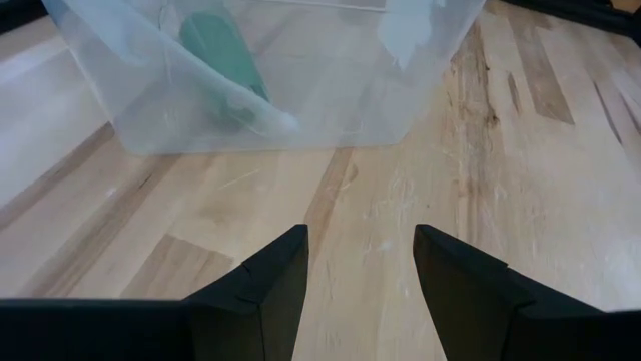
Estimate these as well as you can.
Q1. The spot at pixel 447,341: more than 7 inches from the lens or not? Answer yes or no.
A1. No

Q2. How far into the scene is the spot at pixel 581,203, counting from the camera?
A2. I'd say 25.1 centimetres.

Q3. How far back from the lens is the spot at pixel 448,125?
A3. Depth: 28.5 centimetres.

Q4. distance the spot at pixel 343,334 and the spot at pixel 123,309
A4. Around 14.4 centimetres.

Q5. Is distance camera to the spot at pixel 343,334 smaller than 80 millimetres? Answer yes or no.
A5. No

